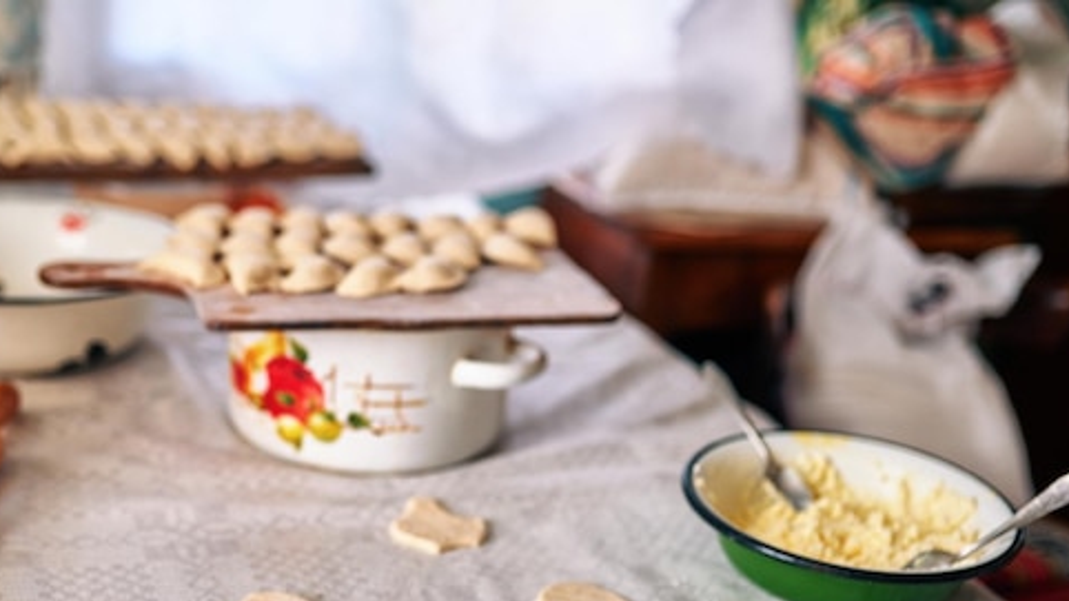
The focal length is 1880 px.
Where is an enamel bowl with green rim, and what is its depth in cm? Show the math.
Location: (861, 475)
Edges: (684, 493), (1012, 555)
Size in the image = sqrt((1012 - 684)**2 + (555 - 493)**2) = 334 px
Real size ~ 20.8 cm
Distance = focal length * real size / size in the image = 1880 * 20.8 / 334 = 117.1 cm
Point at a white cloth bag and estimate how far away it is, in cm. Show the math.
Location: (905, 344)
Edges: (817, 240), (1030, 493)
Size in the image = sqrt((1030 - 817)**2 + (493 - 240)**2) = 331 px
Real size ~ 32.5 cm
Distance = focal length * real size / size in the image = 1880 * 32.5 / 331 = 184.6 cm
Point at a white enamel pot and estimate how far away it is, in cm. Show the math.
Location: (375, 393)
Edges: (229, 400), (542, 369)
Size in the image = sqrt((542 - 229)**2 + (400 - 369)**2) = 315 px
Real size ~ 21.0 cm
Distance = focal length * real size / size in the image = 1880 * 21.0 / 315 = 125.3 cm
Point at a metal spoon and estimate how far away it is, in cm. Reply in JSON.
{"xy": [1012, 522], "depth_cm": 110.7}
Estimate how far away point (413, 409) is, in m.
1.25
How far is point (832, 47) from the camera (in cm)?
195.8
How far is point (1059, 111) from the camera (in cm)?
198.2
